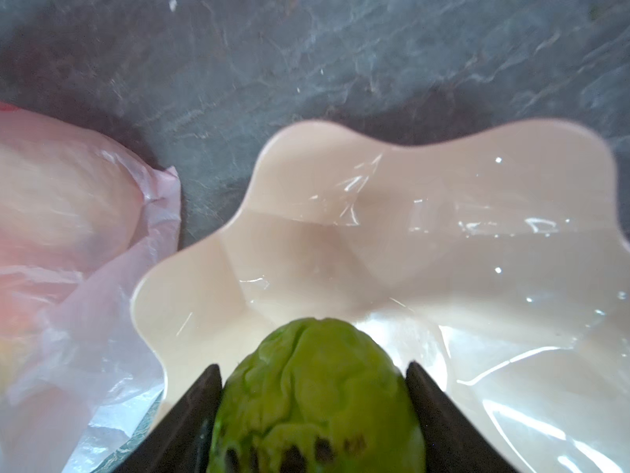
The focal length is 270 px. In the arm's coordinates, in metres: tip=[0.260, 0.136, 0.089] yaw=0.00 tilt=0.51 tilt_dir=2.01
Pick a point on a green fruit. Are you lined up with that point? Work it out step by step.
Green fruit: pixel (315, 411)
Going straight down, the gripper lands at: (306, 381)
Error right in the image ≈ 0.008 m
Error up in the image ≈ 0.008 m, after correcting for the viewing angle (in raw pixels, the point is below the landing spot)
Image right, in the arm's axes = (cos(yaw), sin(yaw)) = (cos(0.00), sin(0.00)) = (1.000, 0.000)
Image up, in the arm's axes = (-sin(yaw), cos(yaw)) = (0.000, 1.000)
Move = error right × image right + error up × image up = 0.008 × (1.000, 0.000) + 0.008 × (0.000, 1.000) = (0.008, 0.008) m
Target = tip + move = (0.260, 0.136) + (0.008, 0.008) = (0.268, 0.144) m
Length of the move = √(0.008² + 0.008²) = 0.011 m
Lined up (within 0.02 m)? 0.011 < 0.02, so yes
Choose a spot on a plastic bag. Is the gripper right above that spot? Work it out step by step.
Plastic bag: pixel (58, 217)
Going straight down, the gripper lands at: (306, 381)
Error right in the image ≈ -0.143 m
Error up in the image ≈ 0.056 m
Image right, in the arm's axes = (cos(yaw), sin(yaw)) = (cos(0.00), sin(0.00)) = (1.000, 0.000)
Image up, in the arm's axes = (-sin(yaw), cos(yaw)) = (0.000, 1.000)
Move = error right × image right + error up × image up = -0.143 × (1.000, 0.000) + 0.056 × (0.000, 1.000) = (-0.143, 0.056) m
Target = tip + move = (0.260, 0.136) + (-0.143, 0.056) = (0.117, 0.192) m
Length of the move = √((-0.143)² + 0.056²) = 0.154 m
Lined up (within 0.02 m)? 0.154 ≥ 0.02, so no
